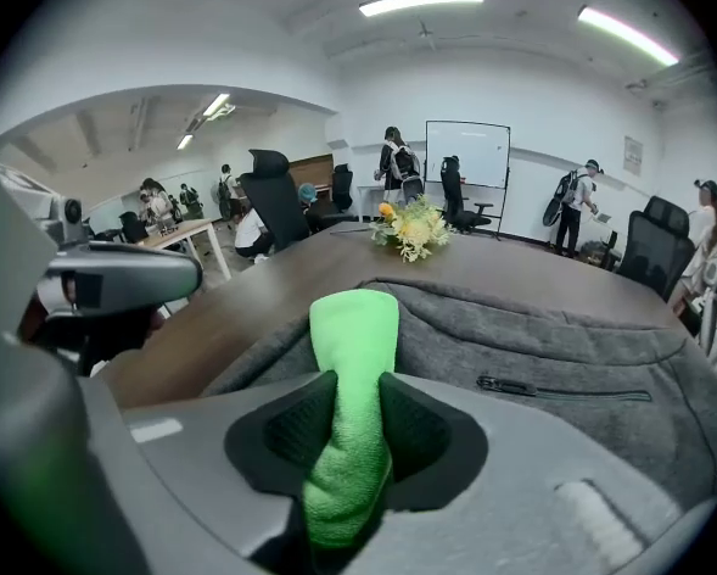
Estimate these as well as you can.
How far apart are the surface at (x=300, y=386) and the surface at (x=265, y=319) in real space, point to point (cm)? Digits only. Answer: 18.7
Find the green cloth. Give the pixel, then the depth in cm. Answer "none" if you can't see it. Answer: (x=354, y=342), 10.6 centimetres
Could you figure out which of the surface at (x=509, y=264) and the surface at (x=321, y=193) is farther away? Answer: surface at (x=321, y=193)
